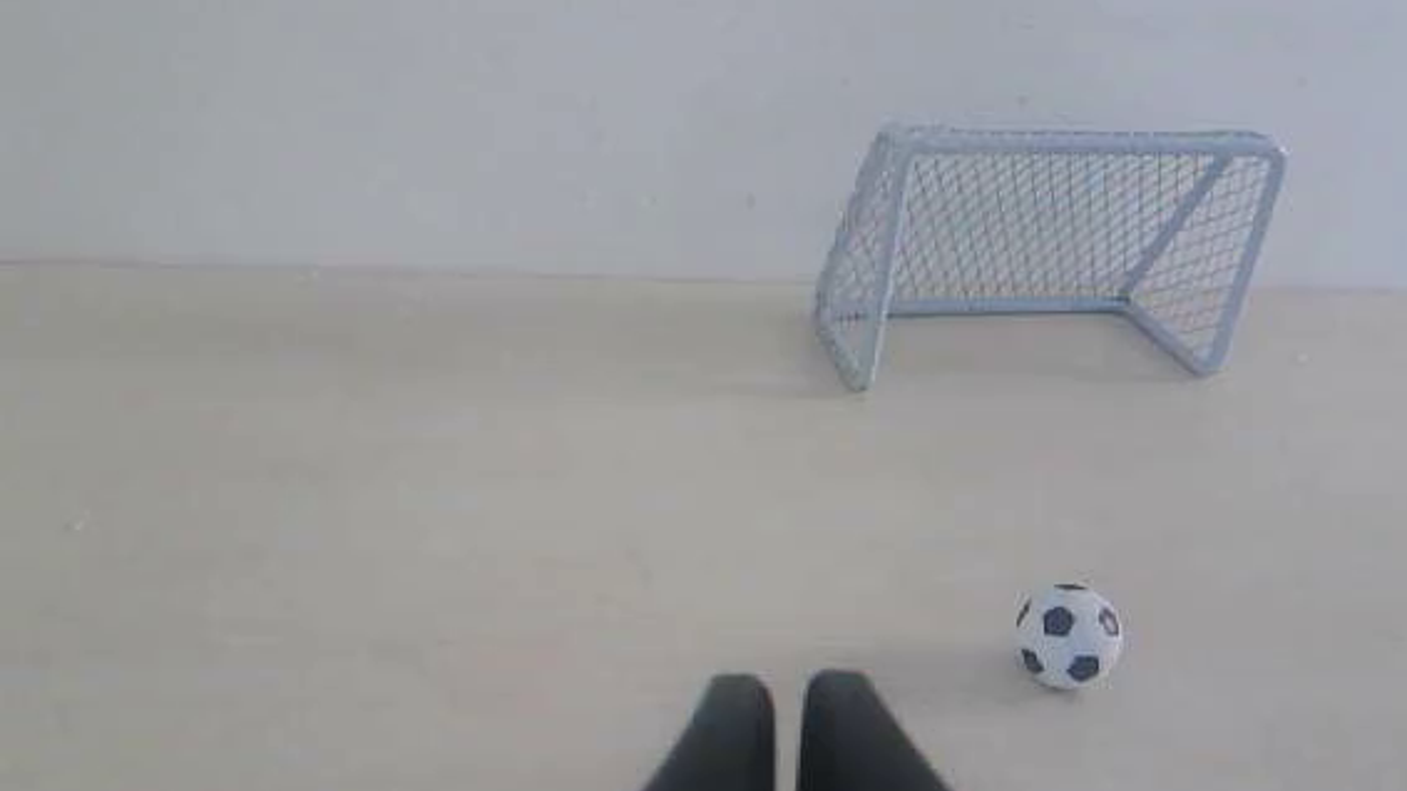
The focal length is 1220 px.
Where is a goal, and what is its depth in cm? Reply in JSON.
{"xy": [1045, 237], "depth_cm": 69.3}
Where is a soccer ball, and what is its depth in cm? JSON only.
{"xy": [1067, 638], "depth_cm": 40.2}
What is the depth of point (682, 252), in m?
0.686
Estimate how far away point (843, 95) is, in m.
0.650
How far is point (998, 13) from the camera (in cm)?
63.9
